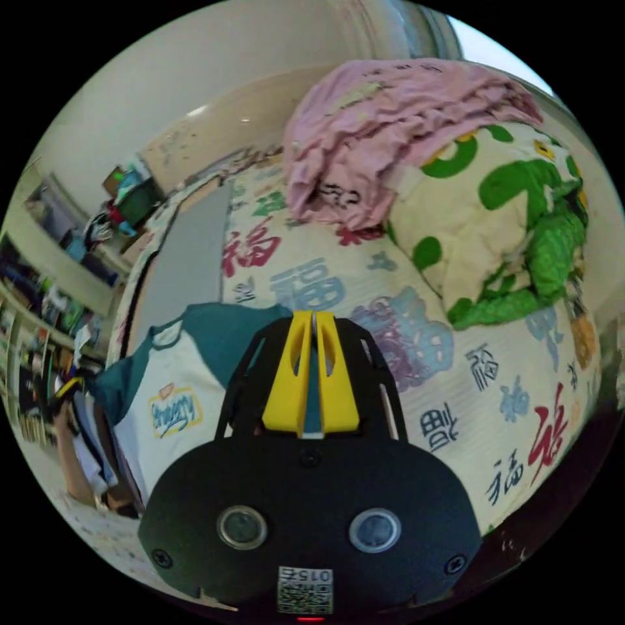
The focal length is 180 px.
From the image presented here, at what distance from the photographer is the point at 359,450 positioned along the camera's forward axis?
46 millimetres

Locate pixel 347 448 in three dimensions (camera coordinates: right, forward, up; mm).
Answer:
(12, 47, -39)

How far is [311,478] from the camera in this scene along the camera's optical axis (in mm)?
40

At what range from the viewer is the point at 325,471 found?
41mm

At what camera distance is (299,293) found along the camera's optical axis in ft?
0.719

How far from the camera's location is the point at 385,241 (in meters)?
0.209

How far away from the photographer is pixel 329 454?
0.149 ft

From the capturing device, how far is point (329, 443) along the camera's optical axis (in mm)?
49

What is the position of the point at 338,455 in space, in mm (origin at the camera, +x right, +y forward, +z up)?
(9, 45, -40)

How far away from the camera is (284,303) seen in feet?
0.705

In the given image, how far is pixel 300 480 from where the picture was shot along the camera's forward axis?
3.9cm

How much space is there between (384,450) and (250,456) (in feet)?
0.134

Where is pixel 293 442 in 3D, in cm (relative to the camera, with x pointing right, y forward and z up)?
(-0.5, 4.9, -3.8)
